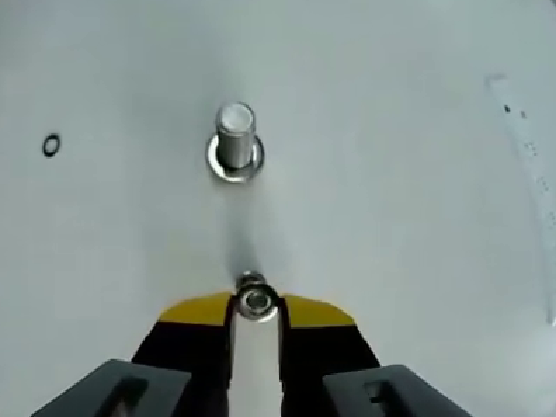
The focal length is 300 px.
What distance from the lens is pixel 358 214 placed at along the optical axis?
0.199 meters

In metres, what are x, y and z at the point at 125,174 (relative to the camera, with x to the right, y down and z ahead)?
(-0.103, -0.021, 0.182)

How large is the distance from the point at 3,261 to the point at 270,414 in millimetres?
229

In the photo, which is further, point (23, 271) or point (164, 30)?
point (164, 30)

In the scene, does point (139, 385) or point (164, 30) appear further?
point (164, 30)

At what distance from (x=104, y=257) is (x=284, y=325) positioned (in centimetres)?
13.9

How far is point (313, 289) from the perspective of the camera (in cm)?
18.8

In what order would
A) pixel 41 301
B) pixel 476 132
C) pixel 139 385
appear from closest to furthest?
1. pixel 139 385
2. pixel 41 301
3. pixel 476 132

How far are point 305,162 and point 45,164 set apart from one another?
19.5 centimetres

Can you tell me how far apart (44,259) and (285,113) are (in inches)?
8.15

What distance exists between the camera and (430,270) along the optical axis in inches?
7.88

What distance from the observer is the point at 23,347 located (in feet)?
0.490

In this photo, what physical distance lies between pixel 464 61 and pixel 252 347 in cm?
32.5

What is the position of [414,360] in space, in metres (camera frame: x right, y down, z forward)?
(0.105, 0.117, 0.189)

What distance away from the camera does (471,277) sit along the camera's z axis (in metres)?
0.204

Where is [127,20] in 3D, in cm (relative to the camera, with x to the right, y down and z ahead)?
(-13.2, -16.5, 20.1)

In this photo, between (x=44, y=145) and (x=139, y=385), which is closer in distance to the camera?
(x=139, y=385)

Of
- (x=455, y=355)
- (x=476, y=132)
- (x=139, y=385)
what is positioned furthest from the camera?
(x=476, y=132)

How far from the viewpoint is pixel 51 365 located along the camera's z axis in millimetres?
152

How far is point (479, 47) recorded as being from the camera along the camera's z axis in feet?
0.825

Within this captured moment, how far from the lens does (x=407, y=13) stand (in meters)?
0.241

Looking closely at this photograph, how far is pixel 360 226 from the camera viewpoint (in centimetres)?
19.8

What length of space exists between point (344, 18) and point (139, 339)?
30.5cm
